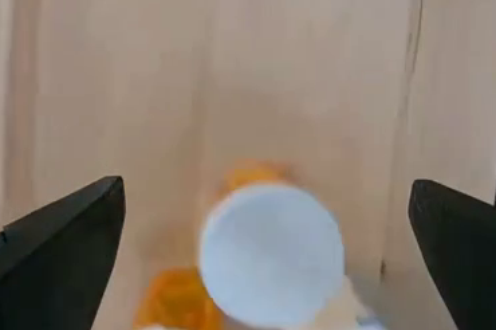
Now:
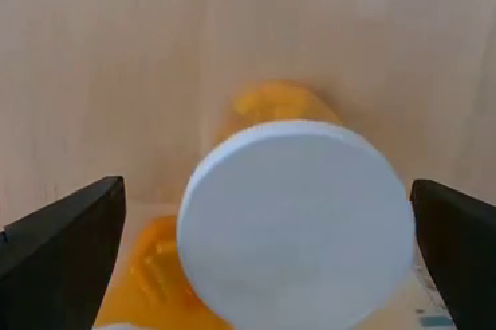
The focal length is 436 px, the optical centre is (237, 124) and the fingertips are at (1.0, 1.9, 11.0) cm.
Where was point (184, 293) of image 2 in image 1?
[194, 316]
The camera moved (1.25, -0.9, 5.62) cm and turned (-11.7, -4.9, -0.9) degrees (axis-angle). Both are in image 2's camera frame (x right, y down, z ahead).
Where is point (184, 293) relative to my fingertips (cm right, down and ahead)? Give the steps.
Same point in image 1: (194, 316)
Lens distortion: small
Without the rotation = (194, 316) rotated by (11.7, 4.9, 0.9) degrees = (231, 216)
Shift in y = 216 − 293 = -77 px
Pixels from centre = 216 − 124 = 92 px
Depth = (focal length × move down − pixels from centre × move ahead) ÷ shift = (436 × (-0.9) − 92 × 5.62) ÷ (-77) = (-392.4 − 517.04) ÷ (-77) = -909.44 ÷ (-77) = 11.8 cm
Right of the camera = (x − centre x) × depth ÷ focal length = (184 − 237) × 11.8 ÷ 436 = -1.4 cm
Down from the camera = (y − centre y) × depth ÷ focal length = (293 − 124) × 11.8 ÷ 436 = 4.6 cm
From the fingertips = (right, down, depth) − fingertips = (-1.4, 4.6, 11.8) − (1.0, 1.9, 11.0) = (-2.4, 2.7, 0.8) cm
Would closing now pinch that exact spot? no
